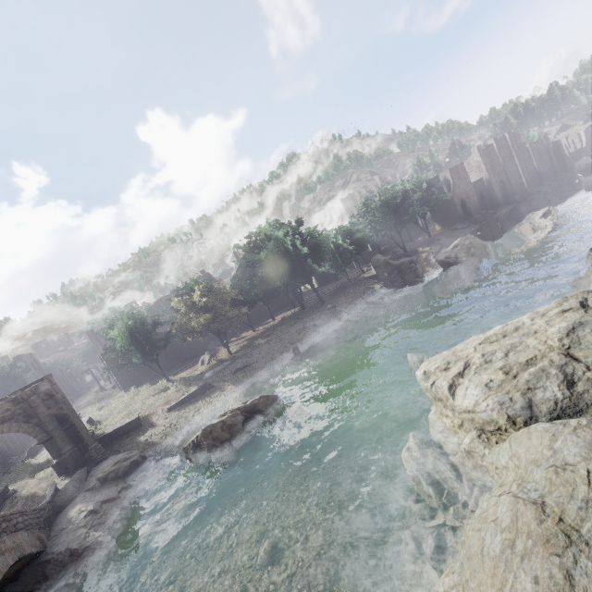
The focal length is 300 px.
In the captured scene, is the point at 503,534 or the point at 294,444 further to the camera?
the point at 294,444

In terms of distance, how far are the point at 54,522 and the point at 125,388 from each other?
24.2m

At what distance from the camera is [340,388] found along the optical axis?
19.3 meters

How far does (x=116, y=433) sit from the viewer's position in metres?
22.1

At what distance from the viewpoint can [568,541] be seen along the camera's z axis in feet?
15.8

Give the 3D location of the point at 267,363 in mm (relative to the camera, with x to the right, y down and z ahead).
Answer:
(-2554, 6155, 26797)

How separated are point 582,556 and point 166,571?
42.6 feet

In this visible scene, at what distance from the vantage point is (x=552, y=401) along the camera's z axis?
7.78 m

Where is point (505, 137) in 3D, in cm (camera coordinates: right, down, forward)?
(4245, -3214, 5997)

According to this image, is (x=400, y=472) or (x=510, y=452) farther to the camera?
(x=400, y=472)

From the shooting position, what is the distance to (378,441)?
13133 millimetres

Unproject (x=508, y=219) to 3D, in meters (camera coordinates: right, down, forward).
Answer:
(34.94, -12.56, 48.72)

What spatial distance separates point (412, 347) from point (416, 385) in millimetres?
5156

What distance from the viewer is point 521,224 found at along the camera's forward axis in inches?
1495

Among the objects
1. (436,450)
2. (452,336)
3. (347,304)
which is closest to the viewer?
(436,450)

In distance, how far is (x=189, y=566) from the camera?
10.8 m

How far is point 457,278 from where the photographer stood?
2872 centimetres

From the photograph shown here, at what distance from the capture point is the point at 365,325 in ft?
92.7

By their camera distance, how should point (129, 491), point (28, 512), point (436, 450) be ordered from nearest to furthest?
point (436, 450) < point (28, 512) < point (129, 491)

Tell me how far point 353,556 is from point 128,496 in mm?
12784

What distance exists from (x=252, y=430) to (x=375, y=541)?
912 centimetres

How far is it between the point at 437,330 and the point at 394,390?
6994mm

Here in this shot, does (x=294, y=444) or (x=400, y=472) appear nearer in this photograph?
(x=400, y=472)
